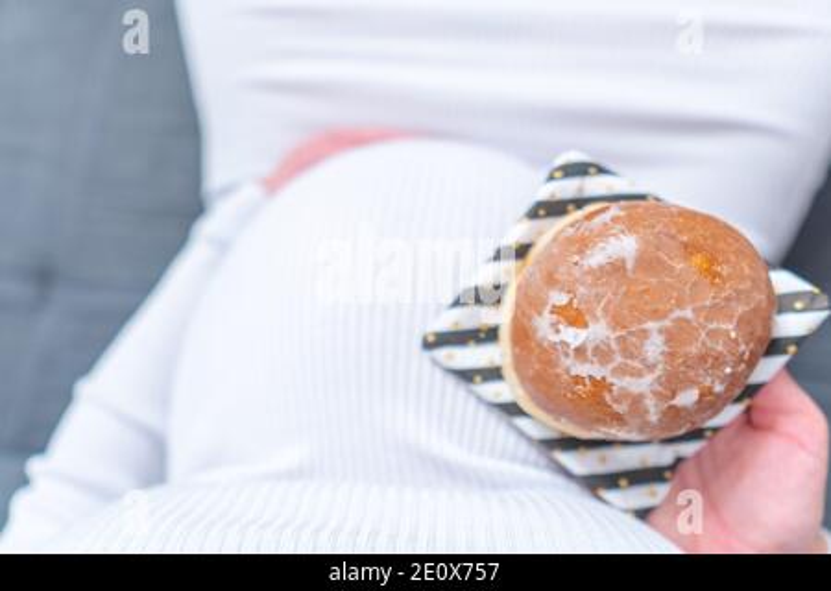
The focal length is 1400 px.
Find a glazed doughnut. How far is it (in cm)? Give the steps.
Location: (636, 322)
Edge pixels: (503, 366), (769, 277)
Apparent size = √((769 − 503)² + (366 − 277)²) = 280 px
Physical size ≈ 9.3 cm
Depth = focal length × physical size ÷ apparent size = 1400 × 9.3 ÷ 280 = 46.5 cm
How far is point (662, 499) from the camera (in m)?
0.55
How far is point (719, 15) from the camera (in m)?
0.60
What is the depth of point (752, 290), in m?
0.47
